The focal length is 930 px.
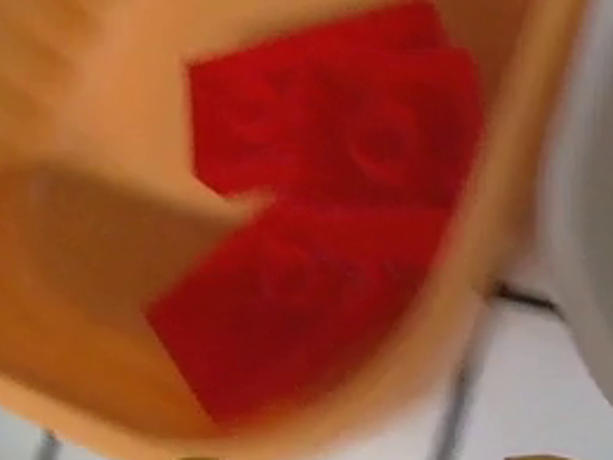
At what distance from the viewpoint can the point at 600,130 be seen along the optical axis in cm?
15.2

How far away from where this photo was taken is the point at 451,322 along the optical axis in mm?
151

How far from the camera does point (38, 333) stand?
23.7 cm

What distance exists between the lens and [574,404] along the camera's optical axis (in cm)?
20.3

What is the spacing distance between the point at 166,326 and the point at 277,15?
95 millimetres

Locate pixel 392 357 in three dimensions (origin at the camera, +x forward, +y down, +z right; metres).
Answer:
(0.152, 0.020, 0.014)

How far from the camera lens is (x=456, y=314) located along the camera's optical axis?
0.15m

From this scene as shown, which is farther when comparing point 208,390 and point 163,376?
point 163,376

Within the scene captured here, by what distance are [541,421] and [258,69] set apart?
0.341ft

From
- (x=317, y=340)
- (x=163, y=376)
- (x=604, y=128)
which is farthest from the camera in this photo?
(x=163, y=376)

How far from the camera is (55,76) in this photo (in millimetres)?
268

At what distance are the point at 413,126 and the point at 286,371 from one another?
66 millimetres

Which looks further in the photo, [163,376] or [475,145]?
[163,376]

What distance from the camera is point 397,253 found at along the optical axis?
173mm

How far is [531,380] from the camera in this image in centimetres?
20.8

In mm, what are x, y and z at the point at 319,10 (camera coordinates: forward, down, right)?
(253, -60, 4)

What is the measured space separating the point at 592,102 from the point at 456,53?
0.03 m

